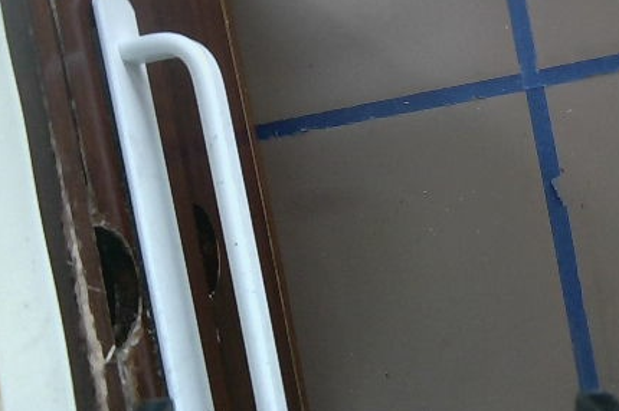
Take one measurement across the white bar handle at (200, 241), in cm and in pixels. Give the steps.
Real size ≈ 3.8 cm
Edges: (141, 253), (252, 231)
Apparent size = sqrt((252 - 141)^2 + (253 - 231)^2) = 113 px
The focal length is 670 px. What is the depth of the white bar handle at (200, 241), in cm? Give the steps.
Depth = focal length * real size / apparent size = 670 * 3.8 / 113 = 22.5 cm
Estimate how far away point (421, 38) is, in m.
0.375
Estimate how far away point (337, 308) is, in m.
0.388
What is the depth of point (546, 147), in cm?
36.2
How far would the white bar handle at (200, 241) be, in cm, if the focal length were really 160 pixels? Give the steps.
Depth = focal length * real size / apparent size = 160 * 3.8 / 113 = 5.4 cm
